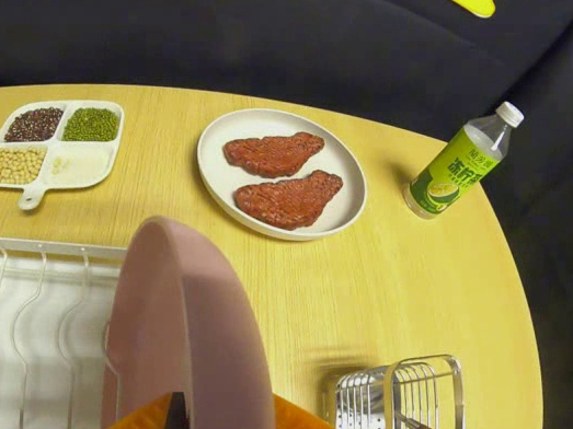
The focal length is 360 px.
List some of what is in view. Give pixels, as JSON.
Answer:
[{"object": "basket", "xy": [402, 402]}, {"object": "pink plate", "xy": [188, 341]}]

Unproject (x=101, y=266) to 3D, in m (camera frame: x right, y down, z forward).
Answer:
(-0.153, 0.047, 0.267)

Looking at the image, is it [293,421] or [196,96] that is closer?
[293,421]

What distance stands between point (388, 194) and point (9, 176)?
0.456 m

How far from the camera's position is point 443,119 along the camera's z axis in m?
0.741

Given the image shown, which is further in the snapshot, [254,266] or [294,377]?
[254,266]

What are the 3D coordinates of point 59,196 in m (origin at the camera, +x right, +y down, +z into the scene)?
(-0.224, -0.027, 0.308)

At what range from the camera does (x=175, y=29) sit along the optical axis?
44.4cm

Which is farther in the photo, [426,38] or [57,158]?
[426,38]

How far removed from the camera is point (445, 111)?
71.6 cm

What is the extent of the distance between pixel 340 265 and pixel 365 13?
0.453 meters

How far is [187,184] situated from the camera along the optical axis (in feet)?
1.215

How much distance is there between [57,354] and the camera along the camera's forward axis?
0.213 meters

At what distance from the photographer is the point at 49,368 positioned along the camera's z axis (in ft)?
0.669

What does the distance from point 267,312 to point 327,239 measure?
0.120m

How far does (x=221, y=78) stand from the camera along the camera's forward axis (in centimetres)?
54.3

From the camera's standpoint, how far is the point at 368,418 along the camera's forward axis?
9.68 inches

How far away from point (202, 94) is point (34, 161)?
261 mm
